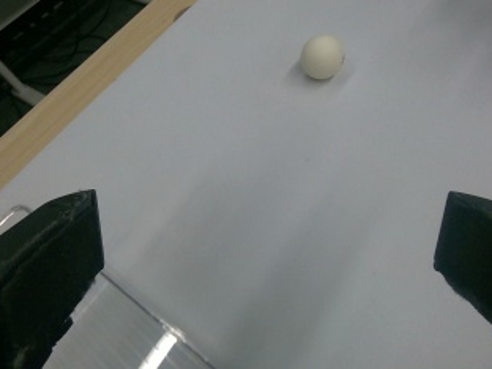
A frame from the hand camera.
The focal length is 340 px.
The white ball seen at 322,54 is at a depth of 30.6 cm.
The true width of the white ball seen at 322,54 is 3.8 cm.
